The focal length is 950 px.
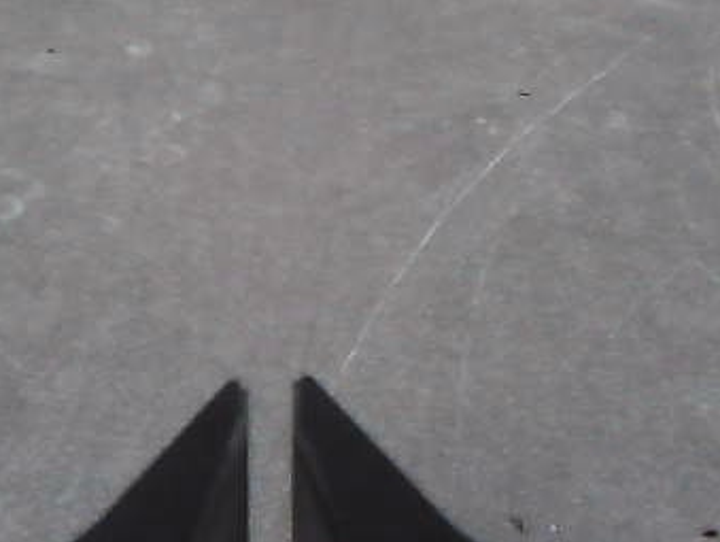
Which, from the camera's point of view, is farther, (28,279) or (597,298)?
(597,298)

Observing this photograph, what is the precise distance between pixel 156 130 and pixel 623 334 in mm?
196

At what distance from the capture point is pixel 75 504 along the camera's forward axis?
0.802ft

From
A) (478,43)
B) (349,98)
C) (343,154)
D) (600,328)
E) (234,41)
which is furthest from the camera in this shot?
(478,43)

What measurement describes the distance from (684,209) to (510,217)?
0.252ft

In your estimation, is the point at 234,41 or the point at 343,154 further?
the point at 234,41

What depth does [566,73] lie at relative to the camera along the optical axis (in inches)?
19.33

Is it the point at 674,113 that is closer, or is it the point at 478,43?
the point at 674,113

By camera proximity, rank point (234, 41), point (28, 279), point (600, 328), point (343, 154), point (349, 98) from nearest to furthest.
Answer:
1. point (28, 279)
2. point (600, 328)
3. point (343, 154)
4. point (349, 98)
5. point (234, 41)

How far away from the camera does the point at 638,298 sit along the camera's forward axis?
1.161ft

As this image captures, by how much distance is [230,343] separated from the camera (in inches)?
11.80

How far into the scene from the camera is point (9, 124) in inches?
14.75

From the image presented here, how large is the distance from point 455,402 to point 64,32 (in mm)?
273

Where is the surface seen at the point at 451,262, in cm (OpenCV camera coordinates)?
(3.3, -0.3, 35.2)

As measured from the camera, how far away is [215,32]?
47.0cm

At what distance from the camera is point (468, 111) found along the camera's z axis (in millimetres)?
444

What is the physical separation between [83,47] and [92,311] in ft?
0.609

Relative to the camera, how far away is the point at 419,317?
326 millimetres

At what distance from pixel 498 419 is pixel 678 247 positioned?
130 millimetres

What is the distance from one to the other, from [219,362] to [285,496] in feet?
0.169

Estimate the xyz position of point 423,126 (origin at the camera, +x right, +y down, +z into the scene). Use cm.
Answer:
(2.8, -6.4, 42.7)

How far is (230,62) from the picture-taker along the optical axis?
447 mm

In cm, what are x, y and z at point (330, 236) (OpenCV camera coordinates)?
(-1.1, -1.2, 35.2)
